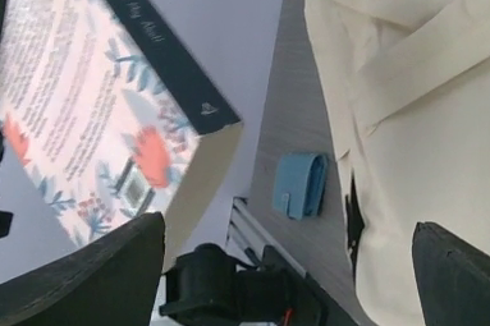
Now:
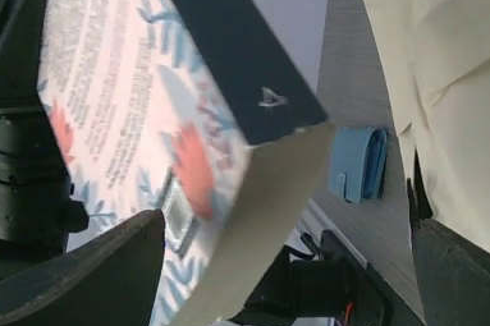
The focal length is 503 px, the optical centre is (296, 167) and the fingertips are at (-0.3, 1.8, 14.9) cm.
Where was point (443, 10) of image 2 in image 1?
[378, 61]
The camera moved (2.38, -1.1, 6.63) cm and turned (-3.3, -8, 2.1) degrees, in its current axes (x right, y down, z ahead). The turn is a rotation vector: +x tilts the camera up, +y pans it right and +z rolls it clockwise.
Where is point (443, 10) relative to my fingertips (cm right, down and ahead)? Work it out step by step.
In image 1: (378, 61)
Lens distortion: small, but the point shifts too little to triangulate reliably
Estimated depth ≈ 28.5 cm
Right of the camera = (x - centre x) × depth / focal length = (443 - 296) × 28.5 / 503 = 8.3 cm
Down from the camera = (y - centre y) × depth / focal length = (10 - 167) × 28.5 / 503 = -8.9 cm
Offset = (right, down, depth) - fingertips = (8.3, -8.9, 28.5) - (-0.3, 1.8, 14.9) = (8.6, -10.7, 13.6) cm
Between the fingers? no
